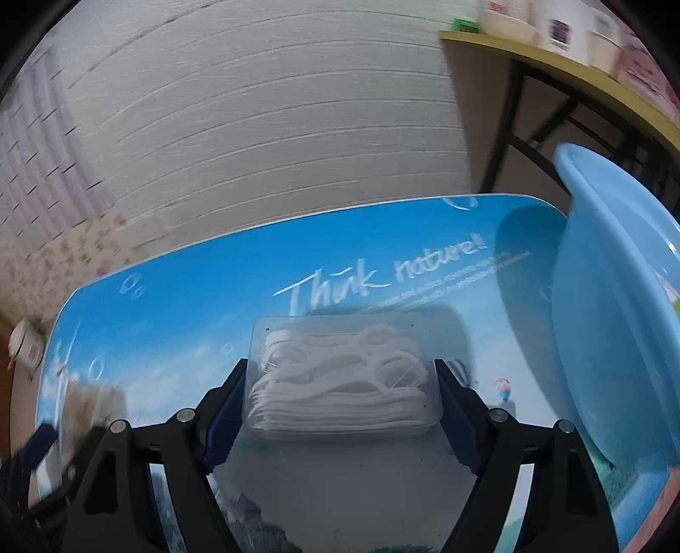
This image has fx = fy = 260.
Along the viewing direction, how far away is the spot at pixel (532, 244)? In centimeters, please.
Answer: 17.5 centimeters.
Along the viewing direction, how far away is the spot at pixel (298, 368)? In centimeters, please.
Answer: 9.8 centimeters.
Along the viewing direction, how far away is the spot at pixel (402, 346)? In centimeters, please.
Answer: 10.6 centimeters.
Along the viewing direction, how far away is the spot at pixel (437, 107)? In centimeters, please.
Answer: 51.4 centimeters.
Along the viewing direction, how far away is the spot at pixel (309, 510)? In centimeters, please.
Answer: 8.3 centimeters.
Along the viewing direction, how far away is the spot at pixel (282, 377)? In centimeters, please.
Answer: 9.4 centimeters.
